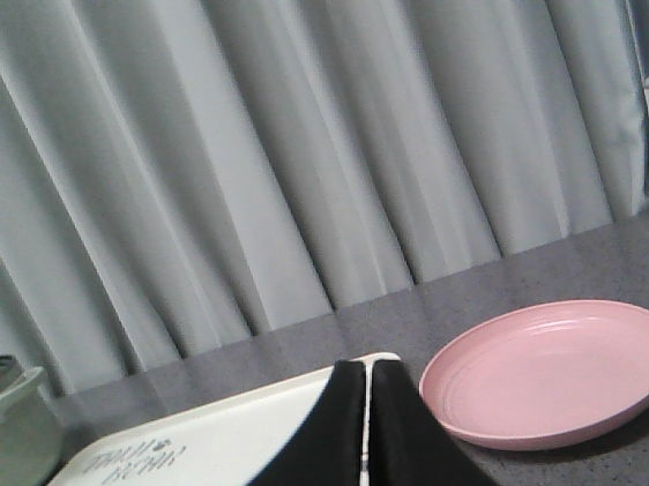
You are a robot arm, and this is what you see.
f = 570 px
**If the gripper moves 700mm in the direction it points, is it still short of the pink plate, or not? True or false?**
false

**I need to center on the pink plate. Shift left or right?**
Looks like right.

